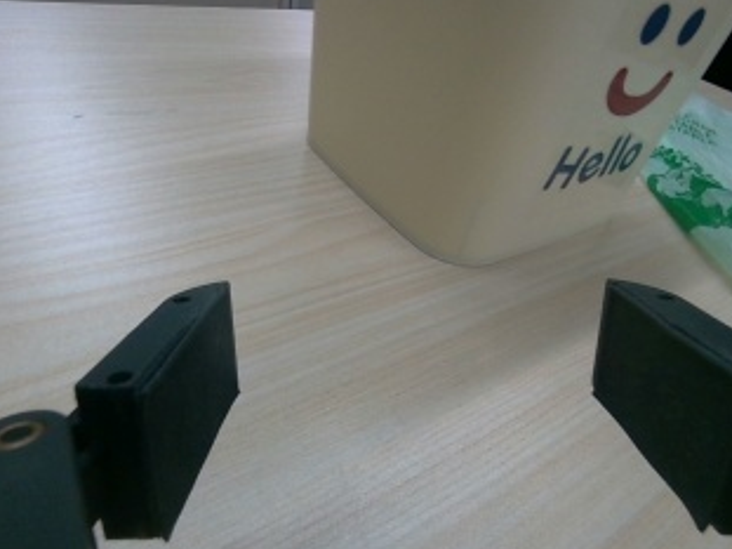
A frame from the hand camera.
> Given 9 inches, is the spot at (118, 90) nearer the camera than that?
no
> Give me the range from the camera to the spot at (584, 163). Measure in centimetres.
about 22.2 centimetres
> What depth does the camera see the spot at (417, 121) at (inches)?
about 8.2 inches
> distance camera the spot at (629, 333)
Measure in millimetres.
about 89 millimetres
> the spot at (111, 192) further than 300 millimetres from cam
no
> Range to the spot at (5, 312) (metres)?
about 0.165 metres
